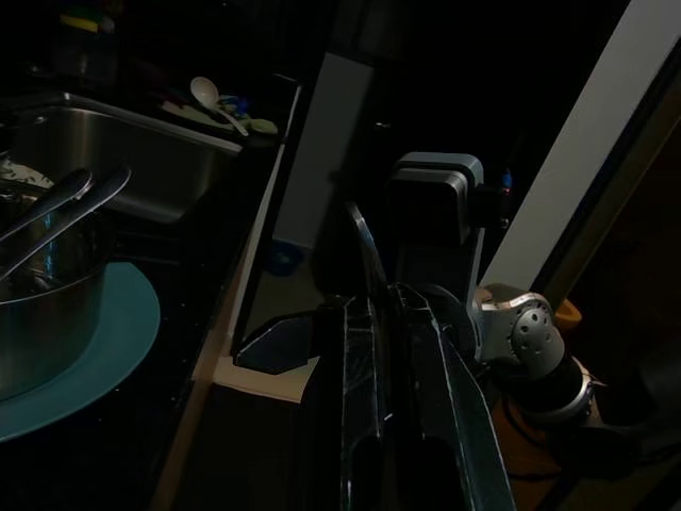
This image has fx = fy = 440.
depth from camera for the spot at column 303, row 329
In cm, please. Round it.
18 cm

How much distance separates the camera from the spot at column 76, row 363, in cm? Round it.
26 cm

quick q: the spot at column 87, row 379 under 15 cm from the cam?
no

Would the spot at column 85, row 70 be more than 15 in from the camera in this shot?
yes

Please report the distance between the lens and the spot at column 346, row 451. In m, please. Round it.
0.06 m

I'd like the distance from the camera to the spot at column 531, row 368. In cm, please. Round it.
32 cm

